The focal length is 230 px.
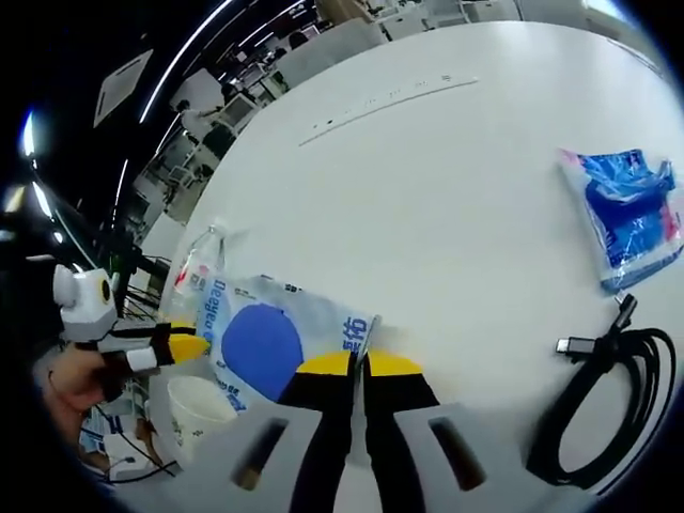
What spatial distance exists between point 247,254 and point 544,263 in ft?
0.951

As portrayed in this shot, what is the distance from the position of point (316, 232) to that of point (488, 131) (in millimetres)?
192

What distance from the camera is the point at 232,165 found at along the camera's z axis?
523 mm

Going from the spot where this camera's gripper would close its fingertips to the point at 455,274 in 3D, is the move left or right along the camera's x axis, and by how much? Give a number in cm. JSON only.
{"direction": "right", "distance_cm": 5.1}

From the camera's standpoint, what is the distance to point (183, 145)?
3545 mm

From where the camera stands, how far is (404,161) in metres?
0.196

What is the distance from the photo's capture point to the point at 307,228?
0.715 ft

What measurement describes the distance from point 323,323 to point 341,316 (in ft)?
0.048

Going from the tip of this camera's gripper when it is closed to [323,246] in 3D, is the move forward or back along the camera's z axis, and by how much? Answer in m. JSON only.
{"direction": "forward", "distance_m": 0.067}

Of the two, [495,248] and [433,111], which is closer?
[495,248]

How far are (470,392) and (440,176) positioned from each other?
0.156 metres

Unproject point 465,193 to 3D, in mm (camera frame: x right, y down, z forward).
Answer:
(83, -41, 150)

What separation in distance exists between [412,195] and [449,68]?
0.940 feet

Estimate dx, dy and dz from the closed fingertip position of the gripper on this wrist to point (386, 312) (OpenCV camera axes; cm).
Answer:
(0.9, -1.5, 1.2)

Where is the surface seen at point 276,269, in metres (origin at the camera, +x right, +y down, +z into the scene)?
(-0.077, 0.020, 0.213)

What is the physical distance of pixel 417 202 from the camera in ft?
0.550

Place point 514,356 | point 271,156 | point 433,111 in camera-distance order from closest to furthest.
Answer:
point 514,356, point 433,111, point 271,156

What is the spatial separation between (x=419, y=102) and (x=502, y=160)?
155mm

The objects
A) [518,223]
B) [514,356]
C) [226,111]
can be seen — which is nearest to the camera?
[514,356]

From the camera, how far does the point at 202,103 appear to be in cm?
332.1

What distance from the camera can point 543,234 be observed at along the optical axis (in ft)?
0.349

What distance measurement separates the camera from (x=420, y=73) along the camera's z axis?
28.5 cm

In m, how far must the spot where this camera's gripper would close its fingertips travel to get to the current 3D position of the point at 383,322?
0.015

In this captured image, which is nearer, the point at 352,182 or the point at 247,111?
the point at 352,182

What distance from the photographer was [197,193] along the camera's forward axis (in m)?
3.754

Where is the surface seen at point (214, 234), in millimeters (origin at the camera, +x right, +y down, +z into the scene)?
(-185, -19, 258)

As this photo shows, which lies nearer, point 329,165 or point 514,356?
point 514,356
